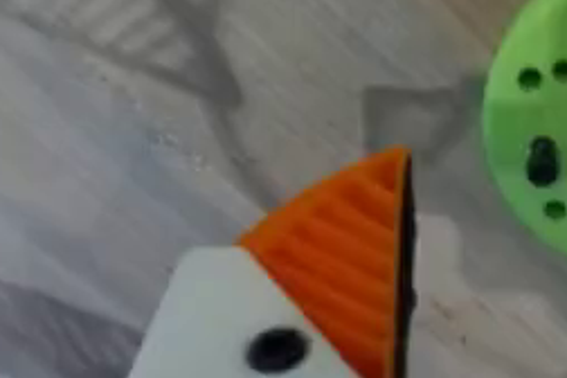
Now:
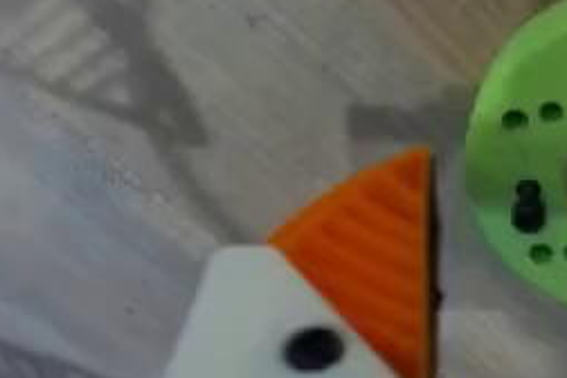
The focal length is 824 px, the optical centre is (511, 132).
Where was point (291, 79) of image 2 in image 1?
[322, 43]
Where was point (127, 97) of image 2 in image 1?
[170, 61]
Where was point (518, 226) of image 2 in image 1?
[533, 180]
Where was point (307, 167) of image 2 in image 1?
[335, 128]
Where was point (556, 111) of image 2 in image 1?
out of view
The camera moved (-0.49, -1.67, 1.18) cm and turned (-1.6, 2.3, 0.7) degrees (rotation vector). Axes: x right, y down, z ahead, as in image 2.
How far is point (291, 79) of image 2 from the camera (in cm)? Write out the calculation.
In image 1: (322, 43)
Lens distortion: small
With the camera's turn undone = (322, 43) rotated by (1.6, -2.3, -0.7) degrees = (285, 21)
Disparity in y = 21 - 79 = -58 px
Pixels from centre = 21 - 132 = -111 px
Depth = (focal length · move down - pixels from centre · move ahead) / disparity = (824 · (-1.67) - (-111) · 1.18) / (-58) = (-1376.08 - (-130.98)) / (-58) = -1245.1 / (-58) = 21.5 cm
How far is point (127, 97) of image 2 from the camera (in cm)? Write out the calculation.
In image 1: (170, 61)
Lens distortion: small
With the camera's turn undone = (170, 61) rotated by (1.6, -2.3, -0.7) degrees = (129, 41)
Disparity in y = 41 - 97 = -56 px
Pixels from centre = 41 - 132 = -91 px
Depth = (focal length · move down - pixels from centre · move ahead) / disparity = (824 · (-1.67) - (-91) · 1.18) / (-56) = (-1376.08 - (-107.38)) / (-56) = -1268.7 / (-56) = 22.7 cm
